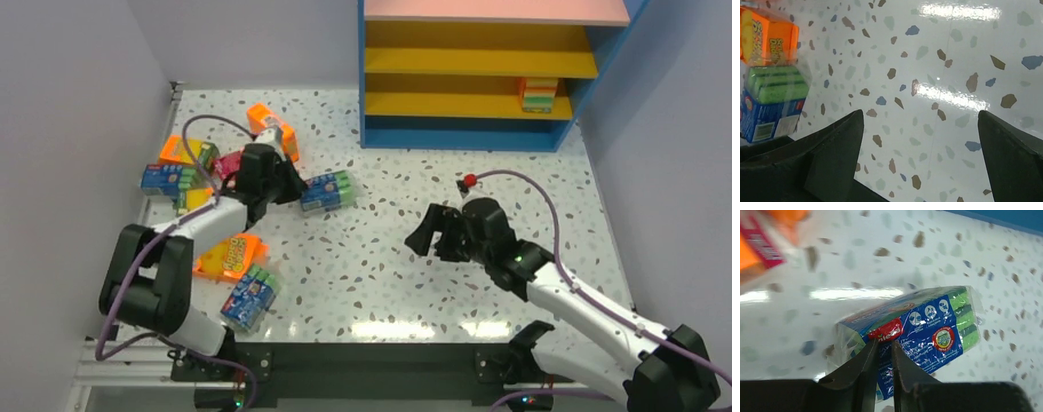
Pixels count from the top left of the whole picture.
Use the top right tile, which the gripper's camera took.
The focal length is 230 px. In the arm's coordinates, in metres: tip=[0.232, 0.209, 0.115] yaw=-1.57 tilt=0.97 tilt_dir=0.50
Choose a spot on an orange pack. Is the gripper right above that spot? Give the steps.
Orange pack: pixel (768, 37)
Going straight down, the gripper lands at: (978, 100)
Gap right in the picture ≈ -0.347 m
Gap up in the picture ≈ 0.086 m
Picture right, in the arm's axes = (cos(yaw), sin(yaw)) = (cos(-1.57), sin(-1.57)) = (0.001, -1.000)
Picture up, in the arm's axes = (-sin(yaw), cos(yaw)) = (1.000, 0.001)
Move = gap right × picture right + gap up × picture up = -0.347 × (0.001, -1.000) + 0.086 × (1.000, 0.001) = (0.086, 0.347) m
Target = tip + move = (0.232, 0.209) + (0.086, 0.347) = (0.318, 0.556) m
Length of the move = √(0.086² + 0.347²) = 0.357 m
Lined up (within 0.02 m)? 0.357 ≥ 0.02, so no
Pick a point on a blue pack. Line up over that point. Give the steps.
Blue pack: pixel (770, 105)
Going straight down, the gripper lands at: (978, 100)
Gap right in the picture ≈ -0.319 m
Gap up in the picture ≈ -0.025 m
Picture right, in the arm's axes = (cos(yaw), sin(yaw)) = (cos(-1.57), sin(-1.57)) = (0.001, -1.000)
Picture up, in the arm's axes = (-sin(yaw), cos(yaw)) = (1.000, 0.001)
Move = gap right × picture right + gap up × picture up = -0.319 × (0.001, -1.000) + (-0.025) × (1.000, 0.001) = (-0.025, 0.319) m
Target = tip + move = (0.232, 0.209) + (-0.025, 0.319) = (0.207, 0.528) m
Length of the move = √((-0.025)² + 0.319²) = 0.320 m
Lined up already (within 0.02 m)? 0.320 ≥ 0.02, so no
